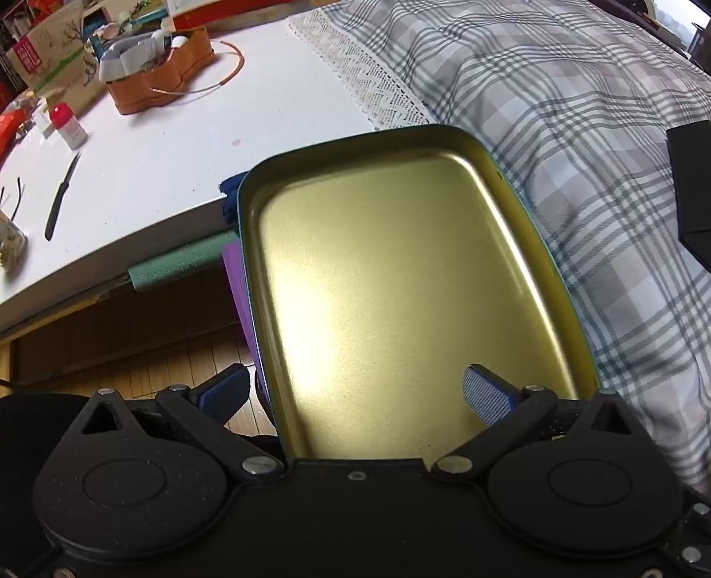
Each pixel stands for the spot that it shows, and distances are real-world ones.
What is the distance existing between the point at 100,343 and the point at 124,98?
0.44 meters

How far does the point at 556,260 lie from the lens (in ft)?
0.70

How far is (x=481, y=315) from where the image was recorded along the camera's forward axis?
0.22 m

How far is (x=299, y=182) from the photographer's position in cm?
26.3

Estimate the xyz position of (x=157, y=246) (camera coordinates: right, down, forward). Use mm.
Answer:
(-210, -46, 298)

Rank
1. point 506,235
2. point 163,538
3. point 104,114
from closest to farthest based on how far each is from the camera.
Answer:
point 163,538, point 506,235, point 104,114

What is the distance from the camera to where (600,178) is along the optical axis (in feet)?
0.62

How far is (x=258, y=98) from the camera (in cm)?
34.1

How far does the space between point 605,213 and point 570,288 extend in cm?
6.2

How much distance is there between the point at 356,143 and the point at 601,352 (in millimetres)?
251

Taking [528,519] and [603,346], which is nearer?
[528,519]

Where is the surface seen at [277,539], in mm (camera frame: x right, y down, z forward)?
(-13, 40, 41)

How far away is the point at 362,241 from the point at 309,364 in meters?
0.10

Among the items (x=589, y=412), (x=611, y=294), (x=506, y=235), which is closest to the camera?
(x=589, y=412)

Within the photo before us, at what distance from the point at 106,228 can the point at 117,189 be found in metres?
0.06

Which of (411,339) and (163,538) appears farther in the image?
(411,339)

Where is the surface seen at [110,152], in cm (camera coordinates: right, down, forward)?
(-33.2, -18.4, 32.3)

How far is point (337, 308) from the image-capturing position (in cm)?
22.3

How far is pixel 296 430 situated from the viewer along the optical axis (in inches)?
7.41

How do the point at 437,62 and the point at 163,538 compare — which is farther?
the point at 437,62

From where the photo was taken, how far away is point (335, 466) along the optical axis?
2.43 inches

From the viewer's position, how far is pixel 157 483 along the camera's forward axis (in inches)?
1.85

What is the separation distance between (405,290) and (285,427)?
0.12 meters
